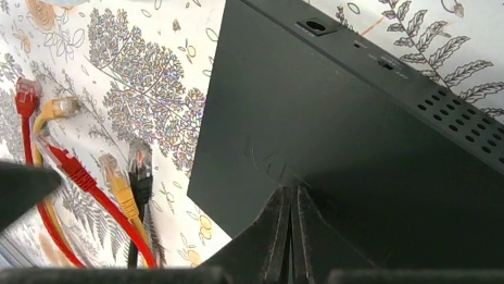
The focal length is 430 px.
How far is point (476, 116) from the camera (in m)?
0.121
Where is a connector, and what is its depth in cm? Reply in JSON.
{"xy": [28, 90], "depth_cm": 33.8}
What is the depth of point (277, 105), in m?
0.142
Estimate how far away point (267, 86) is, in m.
0.142
